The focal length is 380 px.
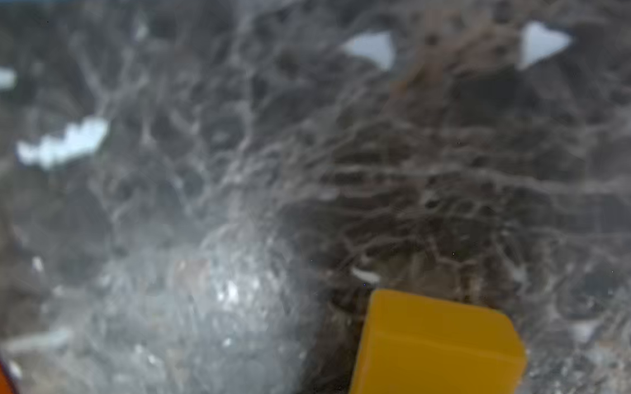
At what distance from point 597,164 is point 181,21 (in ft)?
0.250

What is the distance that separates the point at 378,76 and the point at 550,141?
0.108 ft

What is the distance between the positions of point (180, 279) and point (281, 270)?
0.022m

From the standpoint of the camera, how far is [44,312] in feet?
0.303

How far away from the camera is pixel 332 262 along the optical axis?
0.077 meters

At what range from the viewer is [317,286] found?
0.079 metres

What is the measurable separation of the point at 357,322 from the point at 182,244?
0.128 ft

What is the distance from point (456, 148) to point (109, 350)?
0.087 metres

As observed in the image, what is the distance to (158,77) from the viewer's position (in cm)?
7.2

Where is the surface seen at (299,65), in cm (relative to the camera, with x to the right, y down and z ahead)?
(-0.2, -2.1, 6.7)

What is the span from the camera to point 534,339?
0.075 meters

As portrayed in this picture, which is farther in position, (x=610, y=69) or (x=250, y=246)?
(x=250, y=246)

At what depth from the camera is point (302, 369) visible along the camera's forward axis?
3.42 inches

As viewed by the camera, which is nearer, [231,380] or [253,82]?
[253,82]

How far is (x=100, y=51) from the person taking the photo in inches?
2.86

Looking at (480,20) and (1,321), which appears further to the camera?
(1,321)

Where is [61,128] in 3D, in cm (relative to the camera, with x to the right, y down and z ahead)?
(-4.4, -1.1, 7.8)

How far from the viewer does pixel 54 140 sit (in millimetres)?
79

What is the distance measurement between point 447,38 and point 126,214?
0.068 metres

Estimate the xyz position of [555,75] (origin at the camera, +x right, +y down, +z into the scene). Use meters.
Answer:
(0.041, -0.020, 0.060)

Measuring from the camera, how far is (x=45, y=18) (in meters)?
0.073
